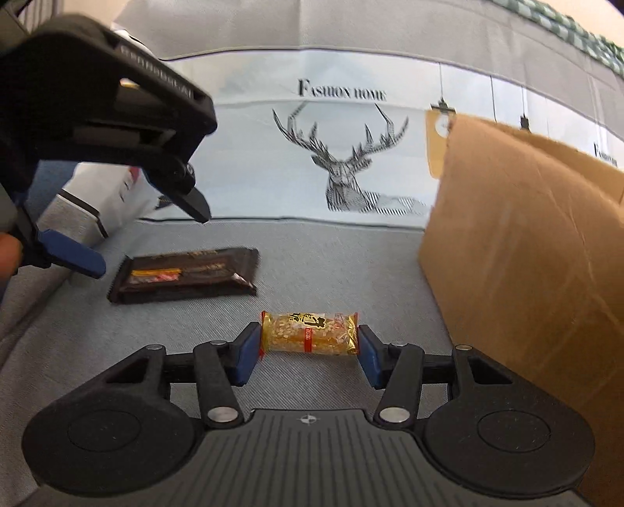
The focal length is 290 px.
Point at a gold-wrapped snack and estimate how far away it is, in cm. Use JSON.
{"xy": [317, 333], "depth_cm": 13.6}
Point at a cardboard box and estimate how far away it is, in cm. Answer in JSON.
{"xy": [521, 254], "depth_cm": 10.7}
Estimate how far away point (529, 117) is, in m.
0.350
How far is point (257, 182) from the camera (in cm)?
36.1
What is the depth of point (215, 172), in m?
0.373
